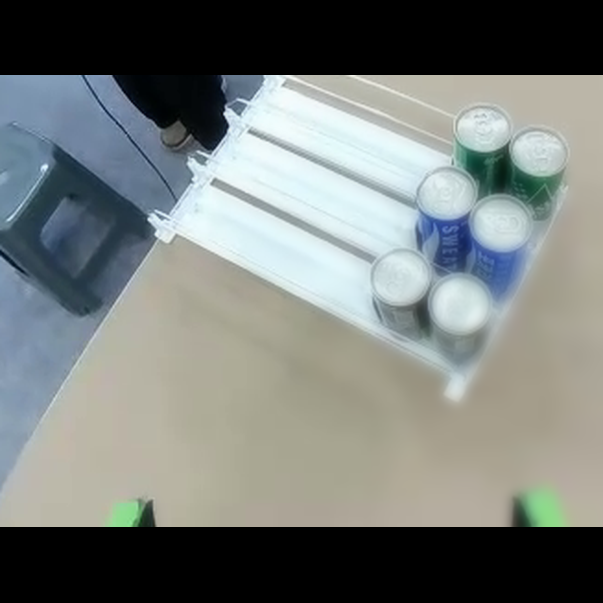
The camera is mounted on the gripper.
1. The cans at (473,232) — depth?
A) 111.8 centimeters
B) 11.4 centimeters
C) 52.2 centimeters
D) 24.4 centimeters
C) 52.2 centimeters
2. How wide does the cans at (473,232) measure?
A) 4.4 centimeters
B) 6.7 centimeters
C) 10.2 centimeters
A) 4.4 centimeters
